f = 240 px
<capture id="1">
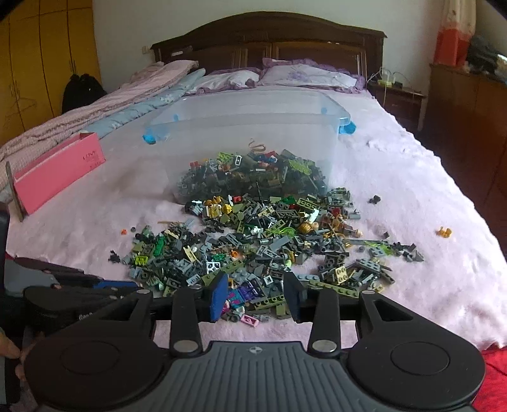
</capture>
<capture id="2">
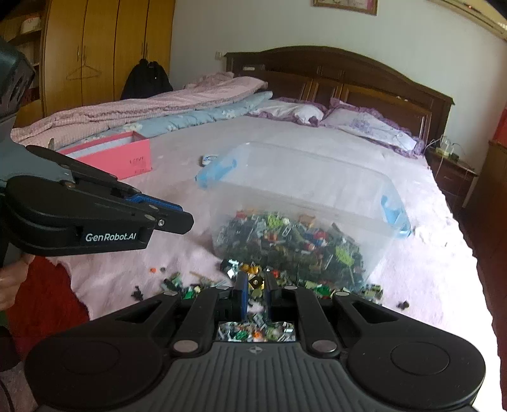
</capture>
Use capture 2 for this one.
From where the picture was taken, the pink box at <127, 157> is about 0.540m away.
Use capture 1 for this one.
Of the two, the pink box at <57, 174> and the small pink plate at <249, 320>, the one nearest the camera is the small pink plate.
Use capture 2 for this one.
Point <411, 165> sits 1.032m from the camera.
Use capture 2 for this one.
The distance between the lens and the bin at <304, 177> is 0.418m.
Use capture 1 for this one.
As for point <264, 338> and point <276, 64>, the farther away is point <276, 64>.
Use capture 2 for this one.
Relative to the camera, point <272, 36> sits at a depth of 1.685m.
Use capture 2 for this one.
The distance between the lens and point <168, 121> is 1.060m.
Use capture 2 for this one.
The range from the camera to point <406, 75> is 1.329m.
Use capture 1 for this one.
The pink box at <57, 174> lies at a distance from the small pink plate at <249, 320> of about 0.595m.
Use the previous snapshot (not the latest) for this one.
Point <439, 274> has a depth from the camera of 0.216m.
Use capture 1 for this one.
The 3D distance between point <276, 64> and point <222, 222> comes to 1.741m.
